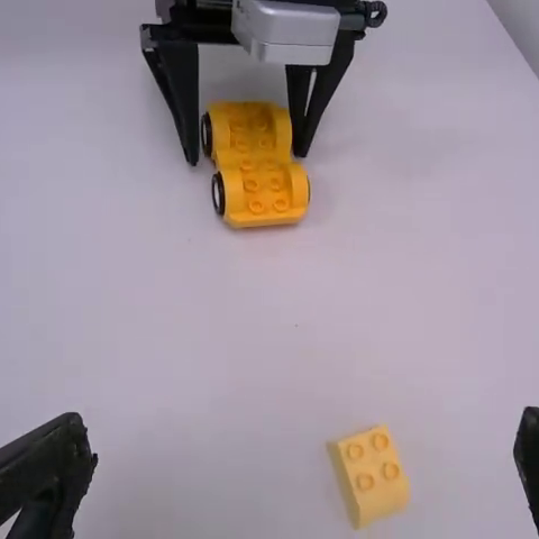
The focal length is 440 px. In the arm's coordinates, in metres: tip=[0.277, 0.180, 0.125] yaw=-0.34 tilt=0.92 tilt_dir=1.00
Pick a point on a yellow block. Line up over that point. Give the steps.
Yellow block: pixel (364, 459)
Going straight down, the gripper lands at: (220, 461)
Error right in the picture ≈ 0.074 m
Error up in the picture ≈ 0.001 m
Picture right, in the arm's axes = (cos(yaw), sin(yaw)) = (cos(-0.34), sin(-0.34)) = (0.943, -0.333)
Picture up, in the arm's axes = (-sin(yaw), cos(yaw)) = (0.333, 0.943)
Move = error right · picture right + error up · picture up = 0.074 · (0.943, -0.333) + 0.001 · (0.333, 0.943) = (0.070, -0.024) m
New position = tip + move = (0.277, 0.180) + (0.070, -0.024) = (0.347, 0.156) m
Distance to move = √(0.070² + (-0.024)²) = 0.074 m
Already lined up (within 0.02 m)? 0.074 ≥ 0.02, so no
